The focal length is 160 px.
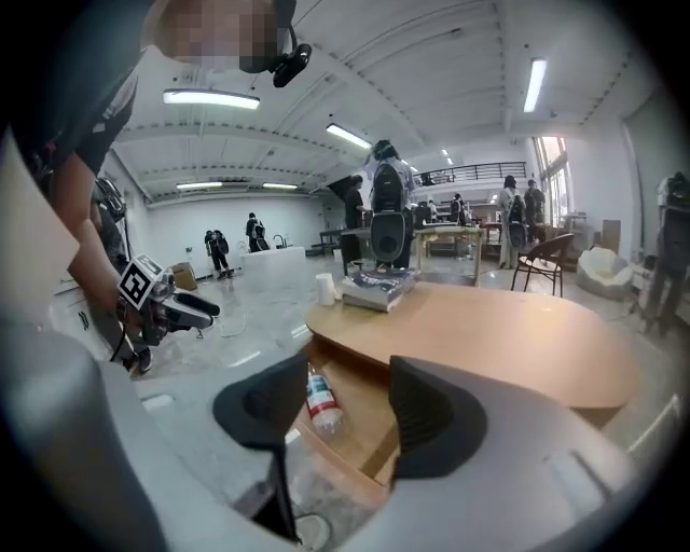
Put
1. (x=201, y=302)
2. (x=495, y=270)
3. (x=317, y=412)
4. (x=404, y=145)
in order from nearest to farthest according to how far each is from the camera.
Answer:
(x=317, y=412) → (x=201, y=302) → (x=495, y=270) → (x=404, y=145)

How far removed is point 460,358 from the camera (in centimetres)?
25.4

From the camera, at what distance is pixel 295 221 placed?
5.299 meters

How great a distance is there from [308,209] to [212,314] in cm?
573.2

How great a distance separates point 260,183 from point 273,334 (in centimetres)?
502.8

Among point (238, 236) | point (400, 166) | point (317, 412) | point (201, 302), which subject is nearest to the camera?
point (317, 412)

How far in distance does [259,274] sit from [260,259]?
0.280 meters

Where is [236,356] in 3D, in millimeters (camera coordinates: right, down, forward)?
(-768, 563, 945)

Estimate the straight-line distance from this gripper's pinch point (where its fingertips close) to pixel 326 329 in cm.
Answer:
32.9

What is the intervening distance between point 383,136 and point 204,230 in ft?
18.296

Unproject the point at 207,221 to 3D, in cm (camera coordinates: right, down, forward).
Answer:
(-427.6, -168.3, 397.7)

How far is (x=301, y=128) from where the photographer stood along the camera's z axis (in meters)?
2.453

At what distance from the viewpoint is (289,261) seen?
2537 millimetres

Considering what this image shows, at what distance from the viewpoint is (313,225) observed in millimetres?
5539

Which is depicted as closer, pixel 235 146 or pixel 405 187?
pixel 405 187

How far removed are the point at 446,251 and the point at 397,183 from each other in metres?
2.852

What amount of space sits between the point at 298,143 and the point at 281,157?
2.920ft

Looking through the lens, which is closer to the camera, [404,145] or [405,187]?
[405,187]

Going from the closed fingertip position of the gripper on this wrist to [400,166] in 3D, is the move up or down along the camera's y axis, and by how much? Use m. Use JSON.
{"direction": "up", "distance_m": 1.036}

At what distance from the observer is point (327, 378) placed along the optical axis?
0.373 meters

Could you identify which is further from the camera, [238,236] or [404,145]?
[238,236]

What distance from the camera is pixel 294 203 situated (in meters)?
5.222

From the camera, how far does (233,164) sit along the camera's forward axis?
313.7 cm

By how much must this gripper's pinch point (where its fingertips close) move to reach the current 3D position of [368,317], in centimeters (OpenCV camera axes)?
(7.0, 6.6, 34.9)

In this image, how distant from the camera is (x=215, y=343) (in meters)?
1.080

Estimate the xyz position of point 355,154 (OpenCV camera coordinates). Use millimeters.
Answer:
(245, -3336, 3857)

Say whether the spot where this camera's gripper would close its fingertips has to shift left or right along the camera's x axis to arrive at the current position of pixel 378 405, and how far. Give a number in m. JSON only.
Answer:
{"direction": "right", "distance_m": 0.076}
